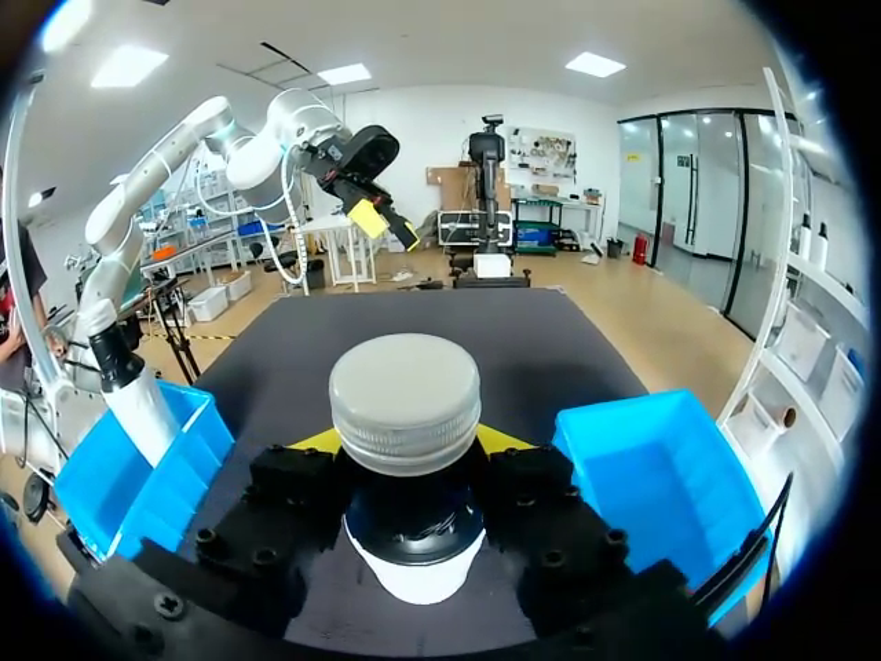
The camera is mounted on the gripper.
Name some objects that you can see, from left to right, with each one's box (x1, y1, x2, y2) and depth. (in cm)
1. white plastic bin: [189, 286, 229, 322]; 228.8 cm
2. white plastic bin: [226, 271, 252, 302]; 274.1 cm
3. black trash can: [306, 259, 325, 291]; 270.9 cm
4. cardboard box: [427, 165, 511, 211]; 373.6 cm
5. white pegboard: [507, 127, 577, 180]; 367.9 cm
6. black trash can: [607, 238, 624, 259]; 363.8 cm
7. red fire extinguisher: [632, 234, 648, 266]; 344.6 cm

